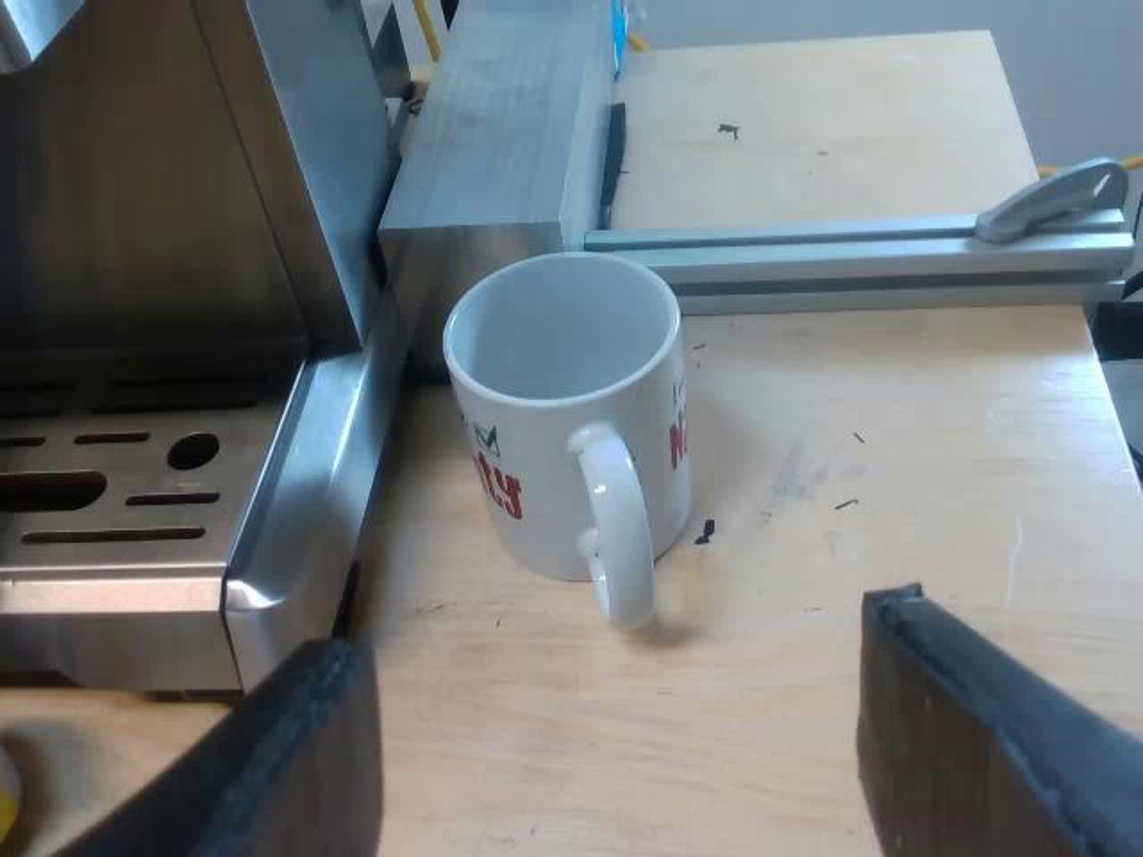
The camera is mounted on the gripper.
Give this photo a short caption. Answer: White mug beside a metal machine
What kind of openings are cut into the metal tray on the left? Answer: The tray has long rounded slots and a round hole cut into it.
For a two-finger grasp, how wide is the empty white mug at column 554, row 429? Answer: 7.4 cm
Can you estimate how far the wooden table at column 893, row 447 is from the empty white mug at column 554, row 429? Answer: 16.4 cm
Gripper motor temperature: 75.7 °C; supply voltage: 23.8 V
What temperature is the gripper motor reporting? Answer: The gripper motor is reporting 75.7 °C.
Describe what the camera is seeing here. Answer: A white mug with printed lettering stands on a light wooden surface, with its handle towards the camera. To its left is a stainless steel machine with a slotted tray, and behind it are metal rails and another light wooden panel. Two dark gripper fingers reach in from the bottom of the view.
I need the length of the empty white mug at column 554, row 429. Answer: 11.9 cm
